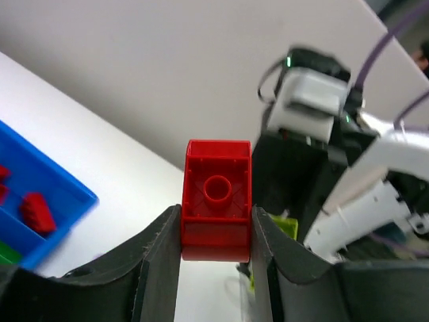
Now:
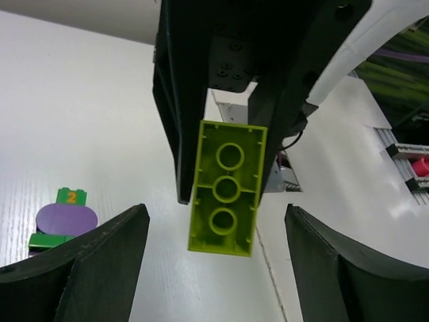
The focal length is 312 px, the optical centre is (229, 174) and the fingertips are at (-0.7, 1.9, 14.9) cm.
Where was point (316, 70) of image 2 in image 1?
[324, 195]
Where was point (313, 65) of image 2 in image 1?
[322, 191]
